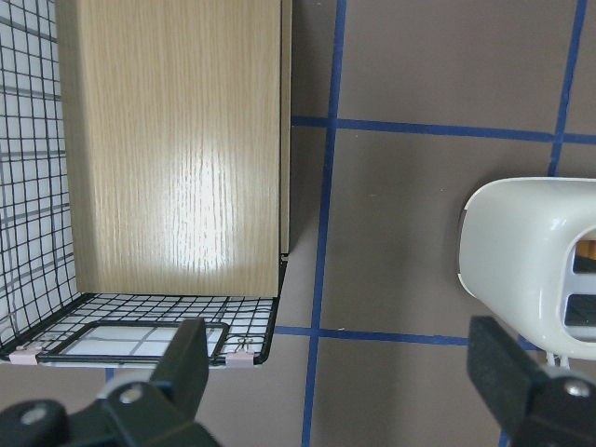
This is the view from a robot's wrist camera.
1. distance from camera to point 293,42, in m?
0.450
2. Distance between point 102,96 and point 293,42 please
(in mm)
196
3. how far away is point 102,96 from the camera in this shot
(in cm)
39.8
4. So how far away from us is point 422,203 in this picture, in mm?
472
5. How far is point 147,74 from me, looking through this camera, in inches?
15.6
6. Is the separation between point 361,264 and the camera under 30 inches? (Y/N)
Y.
